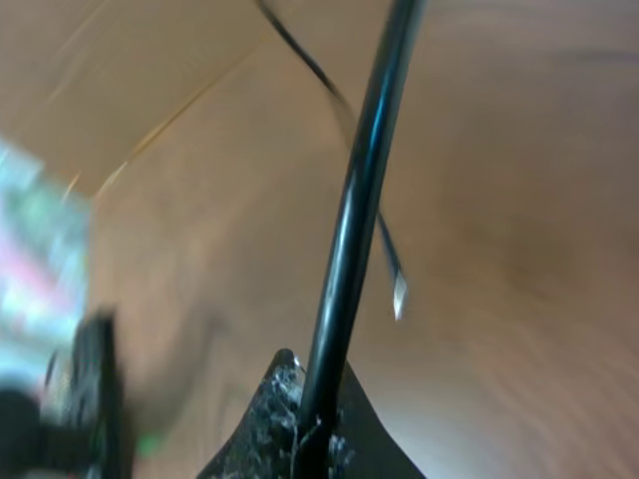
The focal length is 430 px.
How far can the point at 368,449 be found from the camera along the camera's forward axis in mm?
57

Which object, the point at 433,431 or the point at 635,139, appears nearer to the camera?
the point at 433,431

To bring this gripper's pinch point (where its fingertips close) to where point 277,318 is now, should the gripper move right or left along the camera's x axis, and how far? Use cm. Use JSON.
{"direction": "left", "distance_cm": 4.1}

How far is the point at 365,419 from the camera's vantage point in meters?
0.07

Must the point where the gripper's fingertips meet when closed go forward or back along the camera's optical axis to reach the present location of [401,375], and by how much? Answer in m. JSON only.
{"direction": "forward", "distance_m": 0.270}

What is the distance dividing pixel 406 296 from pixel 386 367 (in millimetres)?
67

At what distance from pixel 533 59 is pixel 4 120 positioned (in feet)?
2.74

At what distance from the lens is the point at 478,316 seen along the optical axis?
354 mm

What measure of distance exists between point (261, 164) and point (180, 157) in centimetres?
22.4

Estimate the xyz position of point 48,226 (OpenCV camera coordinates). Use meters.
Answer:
(-0.587, -0.027, 0.902)

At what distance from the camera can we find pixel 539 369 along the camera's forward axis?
314 mm

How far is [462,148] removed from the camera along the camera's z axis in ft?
1.45

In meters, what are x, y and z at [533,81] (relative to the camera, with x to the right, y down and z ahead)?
(0.210, -0.156, 0.434)

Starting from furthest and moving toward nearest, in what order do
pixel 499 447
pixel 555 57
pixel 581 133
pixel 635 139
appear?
1. pixel 555 57
2. pixel 581 133
3. pixel 635 139
4. pixel 499 447

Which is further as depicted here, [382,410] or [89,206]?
[89,206]

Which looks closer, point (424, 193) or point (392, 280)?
point (392, 280)

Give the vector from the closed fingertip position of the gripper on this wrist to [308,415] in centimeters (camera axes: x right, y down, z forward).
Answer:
(0.3, -0.7, -2.8)

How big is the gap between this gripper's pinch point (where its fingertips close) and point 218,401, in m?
0.40

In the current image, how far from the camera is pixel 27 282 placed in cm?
97.1

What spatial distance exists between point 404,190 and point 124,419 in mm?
432

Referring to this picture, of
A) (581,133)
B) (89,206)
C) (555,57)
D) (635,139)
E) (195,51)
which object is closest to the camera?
(635,139)

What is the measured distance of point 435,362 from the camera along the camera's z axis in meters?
0.35

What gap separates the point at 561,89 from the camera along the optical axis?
0.41m

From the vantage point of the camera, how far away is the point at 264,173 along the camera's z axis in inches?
23.68

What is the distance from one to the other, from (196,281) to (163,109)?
43.1 centimetres

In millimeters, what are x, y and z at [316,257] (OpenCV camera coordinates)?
(-4, 20, 477)

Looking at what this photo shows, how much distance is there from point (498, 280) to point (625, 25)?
0.893ft
